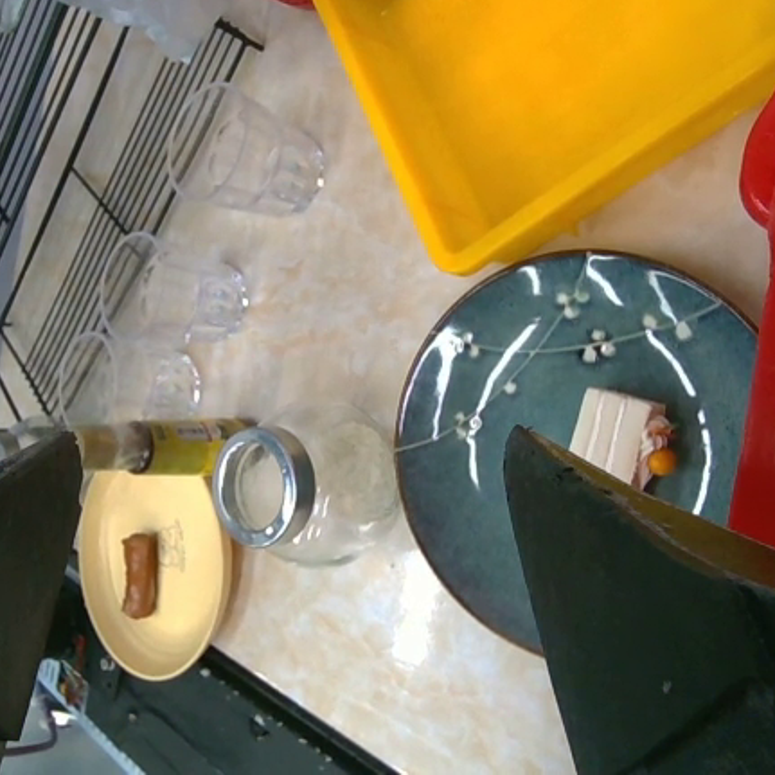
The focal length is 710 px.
Give the distance from the end effector fingertips to the yellow tray at (534, 60). Report lengths in centimeters. Tell me briefly.
Approximately 36.4 cm.

How far the fingers are from the blue plate at (511, 360)? Report lengths in centimeters. Tell me briefly.
approx 28.3 cm

